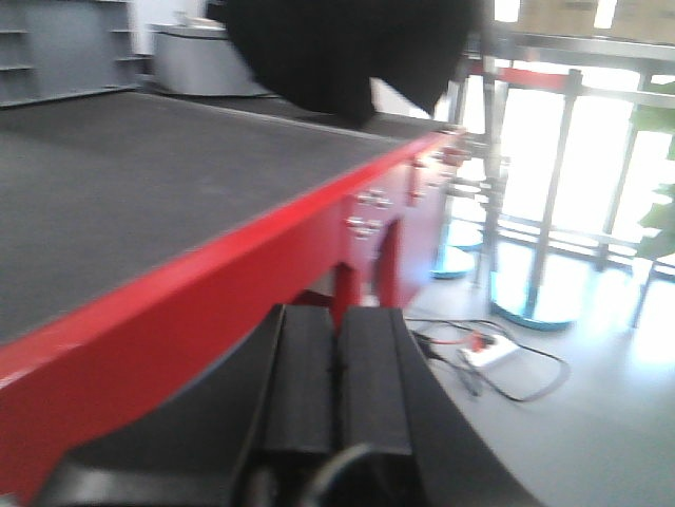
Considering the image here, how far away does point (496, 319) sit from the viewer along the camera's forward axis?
6.497ft

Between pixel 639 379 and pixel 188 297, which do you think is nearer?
pixel 188 297

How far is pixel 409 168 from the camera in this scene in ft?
3.02

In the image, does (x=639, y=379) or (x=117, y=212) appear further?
(x=639, y=379)

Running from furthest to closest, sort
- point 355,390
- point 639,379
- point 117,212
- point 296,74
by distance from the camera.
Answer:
point 639,379
point 296,74
point 117,212
point 355,390

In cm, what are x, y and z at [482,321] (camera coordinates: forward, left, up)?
(191.9, -57.8, -35.1)

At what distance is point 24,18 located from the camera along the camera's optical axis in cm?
109.8

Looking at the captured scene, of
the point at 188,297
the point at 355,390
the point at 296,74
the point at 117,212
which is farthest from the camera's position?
the point at 296,74

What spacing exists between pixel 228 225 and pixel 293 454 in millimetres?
519

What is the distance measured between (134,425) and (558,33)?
1.68m

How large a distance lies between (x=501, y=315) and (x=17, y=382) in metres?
1.93

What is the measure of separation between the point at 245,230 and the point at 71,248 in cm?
16.2

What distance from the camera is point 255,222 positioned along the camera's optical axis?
0.56 meters

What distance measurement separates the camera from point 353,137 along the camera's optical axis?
1.01 meters

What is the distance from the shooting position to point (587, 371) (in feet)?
5.53

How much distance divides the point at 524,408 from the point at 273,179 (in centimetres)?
115.8

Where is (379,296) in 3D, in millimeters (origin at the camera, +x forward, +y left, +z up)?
(1034, -106, -139)

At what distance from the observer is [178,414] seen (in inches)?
3.08

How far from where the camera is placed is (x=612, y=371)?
5.542ft

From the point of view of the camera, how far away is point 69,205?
599 millimetres

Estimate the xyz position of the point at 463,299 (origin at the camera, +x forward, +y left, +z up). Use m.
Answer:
(2.076, -0.549, -0.291)

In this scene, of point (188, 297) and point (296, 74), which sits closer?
point (188, 297)

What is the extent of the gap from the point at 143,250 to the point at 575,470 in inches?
50.15
